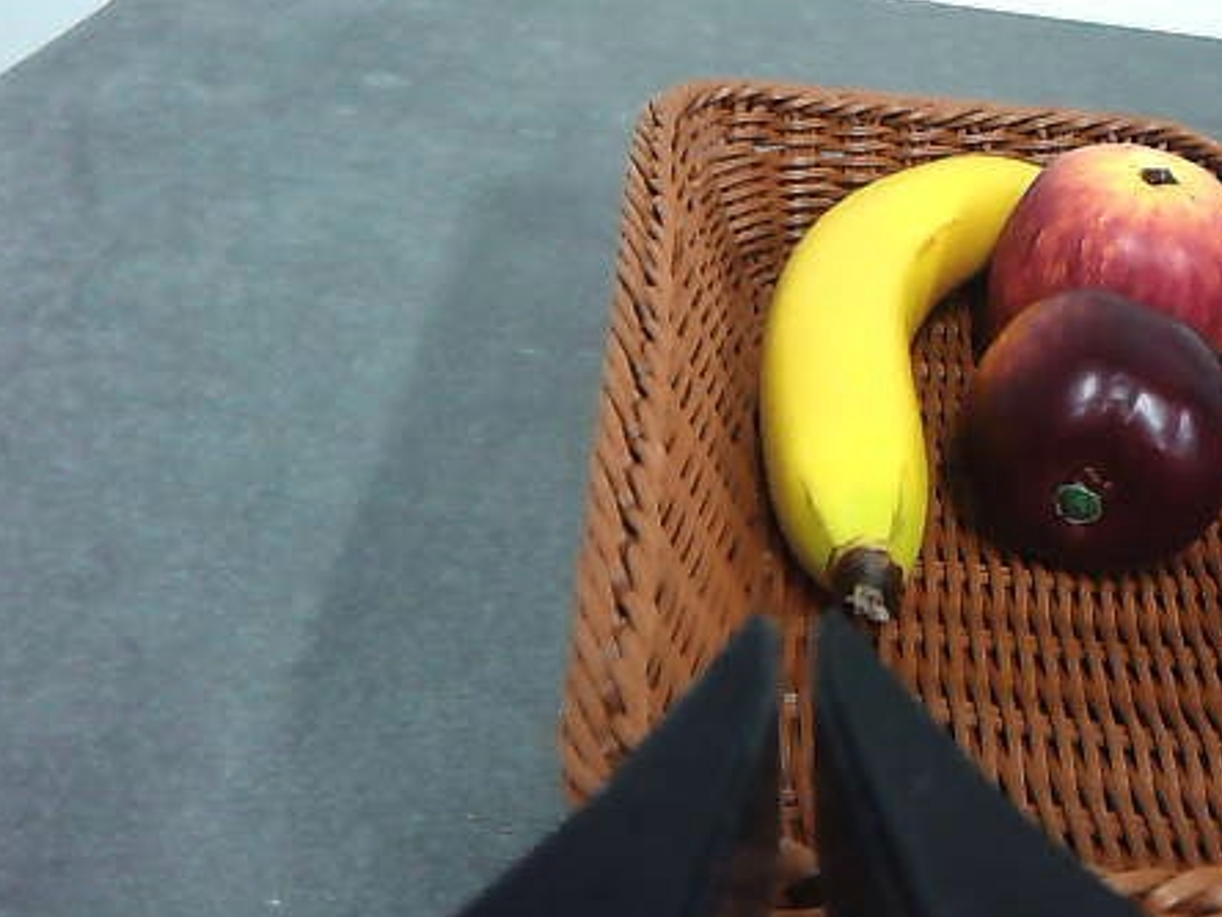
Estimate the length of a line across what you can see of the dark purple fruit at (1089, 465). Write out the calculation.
Actual size: about 6.3 cm
Edges: (1055, 563), (1146, 307)
Apparent size = sqrt((1146 - 1055)^2 + (563 - 307)^2) = 272 px
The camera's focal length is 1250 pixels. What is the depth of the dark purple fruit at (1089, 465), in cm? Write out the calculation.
Depth = focal length * actual size / apparent size = 1250 * 6.3 / 272 = 29.0 cm
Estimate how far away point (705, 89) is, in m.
0.38
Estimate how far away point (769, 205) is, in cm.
39.1
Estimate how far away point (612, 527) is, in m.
0.22
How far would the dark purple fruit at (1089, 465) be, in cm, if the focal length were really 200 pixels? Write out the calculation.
Depth = focal length * actual size / apparent size = 200 * 6.3 / 272 = 4.6 cm
